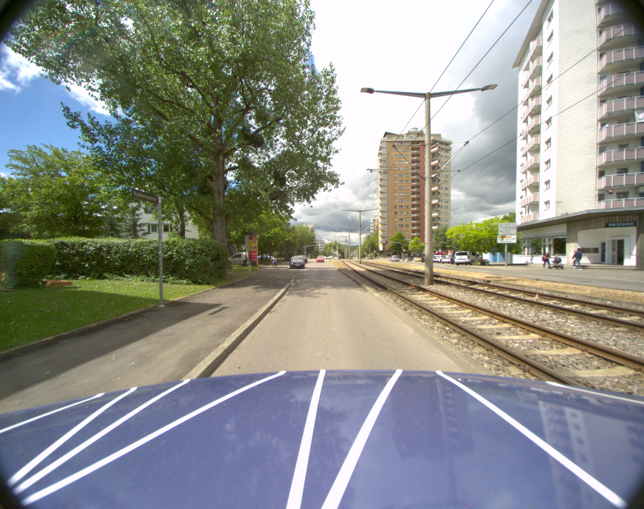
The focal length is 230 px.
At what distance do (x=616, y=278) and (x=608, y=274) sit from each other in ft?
7.59

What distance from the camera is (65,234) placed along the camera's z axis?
21114mm

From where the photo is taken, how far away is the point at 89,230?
23.4m

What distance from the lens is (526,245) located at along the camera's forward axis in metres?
30.4

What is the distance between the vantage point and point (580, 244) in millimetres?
21418

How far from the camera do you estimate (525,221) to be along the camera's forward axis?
1425 inches

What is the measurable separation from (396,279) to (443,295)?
6.32 metres

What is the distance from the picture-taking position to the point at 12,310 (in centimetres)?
515

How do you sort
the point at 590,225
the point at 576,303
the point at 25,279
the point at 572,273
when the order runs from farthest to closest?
1. the point at 590,225
2. the point at 572,273
3. the point at 576,303
4. the point at 25,279

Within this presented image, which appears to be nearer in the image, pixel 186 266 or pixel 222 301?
pixel 222 301

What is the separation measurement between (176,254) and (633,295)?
1800 centimetres

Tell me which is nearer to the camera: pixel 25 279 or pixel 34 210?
pixel 25 279

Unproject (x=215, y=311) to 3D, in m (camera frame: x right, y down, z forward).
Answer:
(-3.03, 1.52, 6.36)

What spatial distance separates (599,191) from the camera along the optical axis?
26980 mm

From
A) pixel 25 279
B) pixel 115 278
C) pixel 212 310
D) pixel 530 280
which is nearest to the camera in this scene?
pixel 212 310

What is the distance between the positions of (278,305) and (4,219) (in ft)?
99.0

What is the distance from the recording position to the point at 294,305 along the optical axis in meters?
7.61

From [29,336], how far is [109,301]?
2755 mm

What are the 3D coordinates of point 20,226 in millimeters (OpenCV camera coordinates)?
(-28274, -2865, 21153)

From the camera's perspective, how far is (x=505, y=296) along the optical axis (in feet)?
31.0

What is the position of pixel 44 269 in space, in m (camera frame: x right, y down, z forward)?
(-9.09, 0.40, 7.37)

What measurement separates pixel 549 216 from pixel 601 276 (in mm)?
19176
